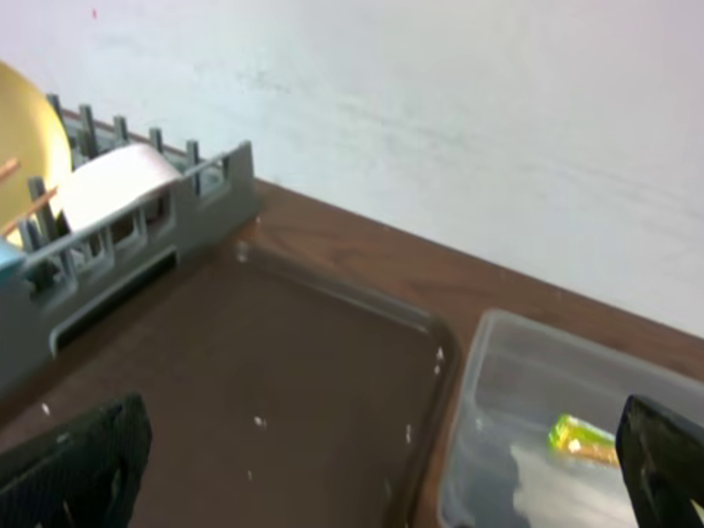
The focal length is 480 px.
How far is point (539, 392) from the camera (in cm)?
40.4
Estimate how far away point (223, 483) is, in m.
0.331
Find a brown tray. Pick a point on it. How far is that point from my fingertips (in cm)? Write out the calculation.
Where the fingertips would meet: pixel (376, 436), depth ≈ 9.5 cm
Brown tray: pixel (288, 367), depth ≈ 42.4 cm
Ahead = object depth − fingertip depth = 42.4 − 9.5 = 32.9 cm
Right of the fingertips ≈ -7.9 cm
Down from the fingertips ≈ 5.9 cm
Total distance = √(ahead² + right² + down²) = √(32.9² + (-7.9)² + 5.9²) = 34.3 cm
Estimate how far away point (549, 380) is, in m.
0.397
